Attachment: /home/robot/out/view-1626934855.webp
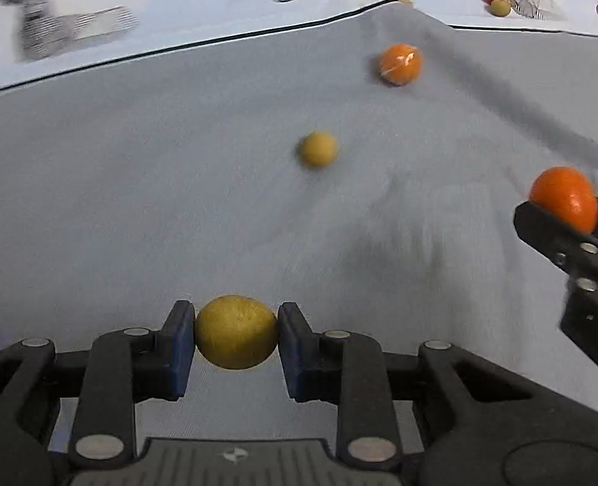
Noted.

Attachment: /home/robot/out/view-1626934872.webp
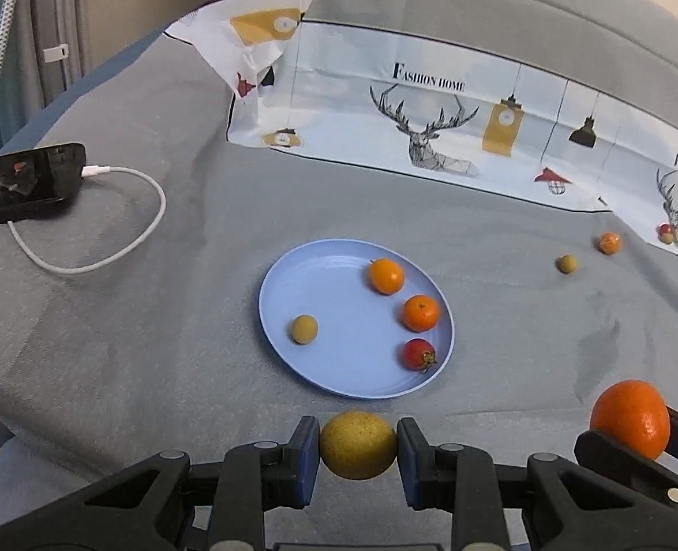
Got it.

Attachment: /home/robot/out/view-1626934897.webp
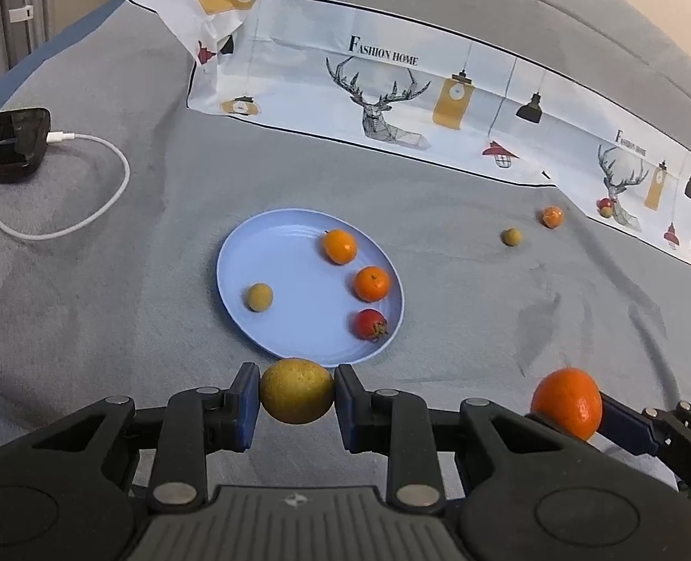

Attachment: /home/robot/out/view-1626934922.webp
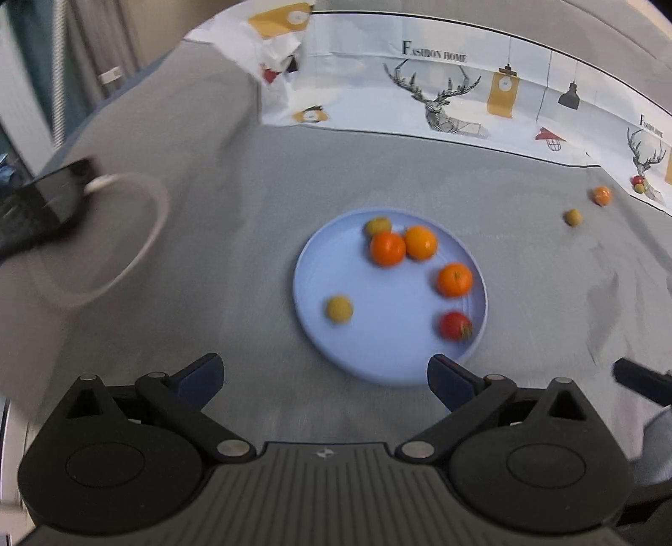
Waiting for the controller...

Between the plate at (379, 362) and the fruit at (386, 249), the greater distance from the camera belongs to the fruit.
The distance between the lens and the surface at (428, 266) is 33 cm.
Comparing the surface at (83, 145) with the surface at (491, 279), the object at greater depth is the surface at (491, 279).
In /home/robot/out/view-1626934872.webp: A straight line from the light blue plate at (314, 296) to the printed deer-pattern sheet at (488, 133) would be 49 cm long.
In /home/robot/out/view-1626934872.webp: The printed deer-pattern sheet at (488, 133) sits 72 cm from the camera.
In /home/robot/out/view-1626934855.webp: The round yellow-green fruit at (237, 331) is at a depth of 13 cm.
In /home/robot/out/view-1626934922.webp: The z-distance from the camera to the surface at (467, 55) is 45 cm.
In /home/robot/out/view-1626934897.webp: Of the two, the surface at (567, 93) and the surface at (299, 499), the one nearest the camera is the surface at (299, 499).
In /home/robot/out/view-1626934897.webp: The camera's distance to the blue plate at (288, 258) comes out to 44 cm.
